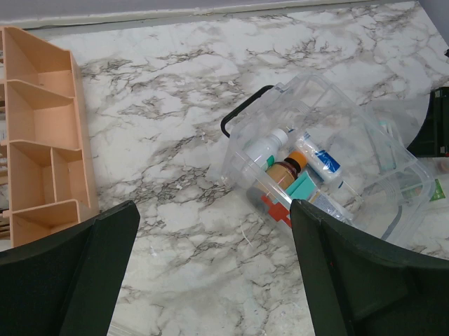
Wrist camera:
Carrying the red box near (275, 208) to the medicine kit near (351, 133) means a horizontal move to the right in the frame.
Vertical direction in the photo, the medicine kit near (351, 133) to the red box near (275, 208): down.
